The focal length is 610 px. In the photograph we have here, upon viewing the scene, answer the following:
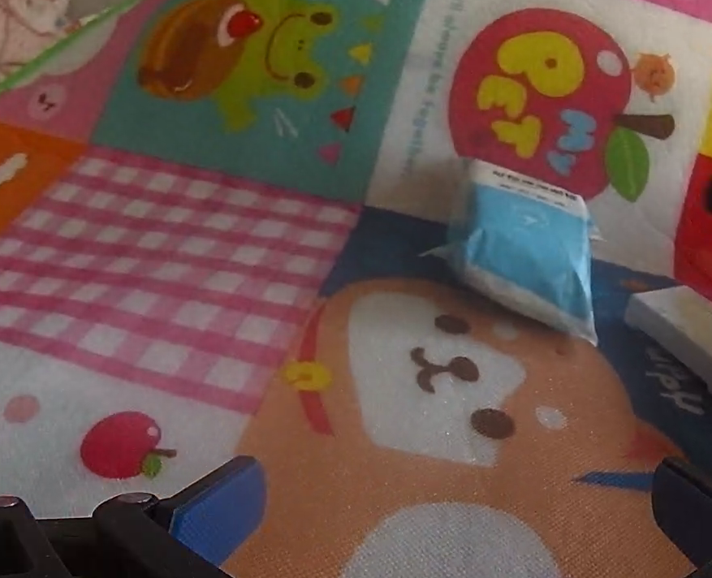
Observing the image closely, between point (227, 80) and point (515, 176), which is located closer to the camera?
point (515, 176)

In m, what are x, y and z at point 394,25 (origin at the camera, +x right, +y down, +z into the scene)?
(0.020, -0.170, 0.366)

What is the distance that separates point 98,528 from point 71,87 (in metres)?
0.39

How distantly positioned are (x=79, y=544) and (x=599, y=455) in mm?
176

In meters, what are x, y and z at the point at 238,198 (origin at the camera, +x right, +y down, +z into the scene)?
(-0.071, -0.054, 0.357)

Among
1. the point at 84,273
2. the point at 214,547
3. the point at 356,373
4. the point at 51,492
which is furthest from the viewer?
the point at 84,273

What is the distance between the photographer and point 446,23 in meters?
0.36

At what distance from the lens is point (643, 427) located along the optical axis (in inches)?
8.44

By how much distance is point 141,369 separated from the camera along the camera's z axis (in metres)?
0.22

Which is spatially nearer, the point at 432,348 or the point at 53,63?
the point at 432,348

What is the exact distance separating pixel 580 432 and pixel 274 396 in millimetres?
114

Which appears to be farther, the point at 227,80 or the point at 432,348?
the point at 227,80

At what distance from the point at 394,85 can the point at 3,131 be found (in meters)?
0.28

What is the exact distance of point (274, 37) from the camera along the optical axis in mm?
376

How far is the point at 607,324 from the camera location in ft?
0.92

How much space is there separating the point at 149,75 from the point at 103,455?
290 millimetres

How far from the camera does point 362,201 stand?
0.37 metres

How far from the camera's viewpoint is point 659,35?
33.8 centimetres

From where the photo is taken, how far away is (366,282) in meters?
0.29

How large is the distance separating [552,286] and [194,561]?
8.62 inches

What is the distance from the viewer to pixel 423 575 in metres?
0.15

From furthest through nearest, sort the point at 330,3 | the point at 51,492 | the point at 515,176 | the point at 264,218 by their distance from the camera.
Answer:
the point at 330,3
the point at 264,218
the point at 515,176
the point at 51,492

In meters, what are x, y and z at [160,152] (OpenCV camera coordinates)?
(-0.129, -0.088, 0.376)
